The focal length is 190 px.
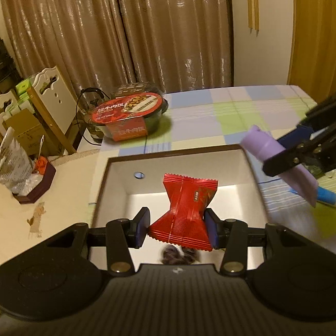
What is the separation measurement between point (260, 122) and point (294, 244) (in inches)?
20.84

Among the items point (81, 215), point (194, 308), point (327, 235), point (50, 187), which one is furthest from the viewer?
point (50, 187)

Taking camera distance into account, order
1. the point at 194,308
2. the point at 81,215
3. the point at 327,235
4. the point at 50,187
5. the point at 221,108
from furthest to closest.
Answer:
the point at 50,187, the point at 81,215, the point at 221,108, the point at 327,235, the point at 194,308

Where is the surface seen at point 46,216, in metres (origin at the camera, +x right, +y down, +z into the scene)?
(-0.562, 0.223, 0.741)

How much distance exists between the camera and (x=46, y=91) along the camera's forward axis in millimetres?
868

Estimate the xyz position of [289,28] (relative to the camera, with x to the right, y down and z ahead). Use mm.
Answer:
(498, -583, 515)

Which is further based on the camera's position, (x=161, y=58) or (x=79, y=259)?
(x=161, y=58)

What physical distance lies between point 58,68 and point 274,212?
1364 millimetres

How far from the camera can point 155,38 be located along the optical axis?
48.01 inches

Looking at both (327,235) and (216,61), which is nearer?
(327,235)

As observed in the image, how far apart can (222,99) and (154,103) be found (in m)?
0.276

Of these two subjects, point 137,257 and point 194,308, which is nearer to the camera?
point 194,308

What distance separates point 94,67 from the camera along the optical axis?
1.327 metres

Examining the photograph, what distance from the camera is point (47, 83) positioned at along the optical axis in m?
0.890

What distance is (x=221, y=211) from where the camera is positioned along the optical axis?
358mm

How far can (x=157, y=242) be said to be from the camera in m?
0.335

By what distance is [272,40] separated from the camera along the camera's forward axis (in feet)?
2.262

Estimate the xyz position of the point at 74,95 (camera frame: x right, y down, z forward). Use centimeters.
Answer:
(-66.3, -49.7, 116.3)

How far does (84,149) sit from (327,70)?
141.9 cm

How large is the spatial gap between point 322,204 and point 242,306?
418 millimetres

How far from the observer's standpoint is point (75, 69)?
1.321 metres

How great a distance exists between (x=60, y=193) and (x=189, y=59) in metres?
1.321

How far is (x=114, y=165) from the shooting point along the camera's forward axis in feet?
1.140
